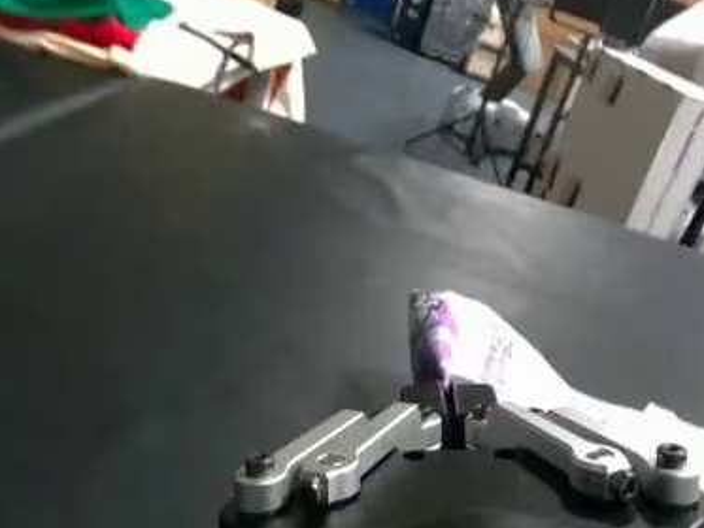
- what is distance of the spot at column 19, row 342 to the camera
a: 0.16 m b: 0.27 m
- b
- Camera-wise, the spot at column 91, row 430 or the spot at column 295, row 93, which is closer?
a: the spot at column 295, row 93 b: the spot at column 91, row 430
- b
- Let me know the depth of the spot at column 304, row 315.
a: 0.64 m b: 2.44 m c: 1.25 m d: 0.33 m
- d
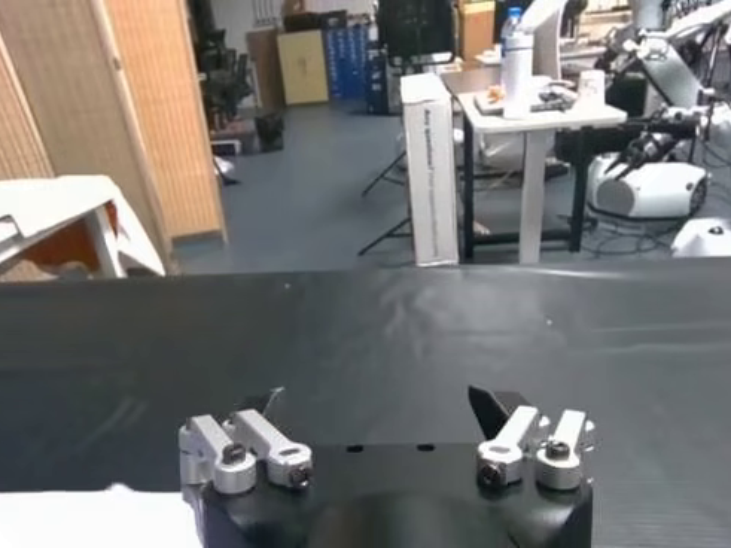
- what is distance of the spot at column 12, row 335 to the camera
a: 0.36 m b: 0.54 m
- b
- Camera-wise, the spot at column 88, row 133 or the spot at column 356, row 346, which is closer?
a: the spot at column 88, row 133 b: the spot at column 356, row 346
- b
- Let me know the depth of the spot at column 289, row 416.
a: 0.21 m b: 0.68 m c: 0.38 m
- c
